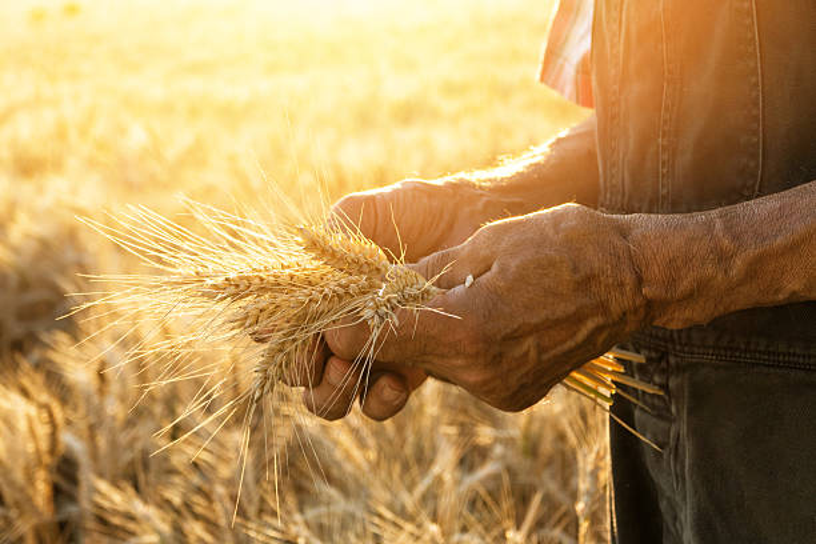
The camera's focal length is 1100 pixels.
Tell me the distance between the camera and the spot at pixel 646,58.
581 millimetres.
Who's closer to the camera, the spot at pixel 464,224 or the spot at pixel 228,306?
The spot at pixel 228,306.
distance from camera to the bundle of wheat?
567 millimetres.
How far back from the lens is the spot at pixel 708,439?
572 millimetres.
